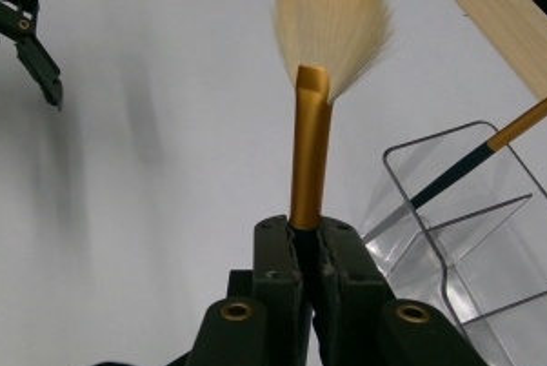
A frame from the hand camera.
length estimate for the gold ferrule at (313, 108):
36 millimetres
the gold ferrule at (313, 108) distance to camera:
85 millimetres
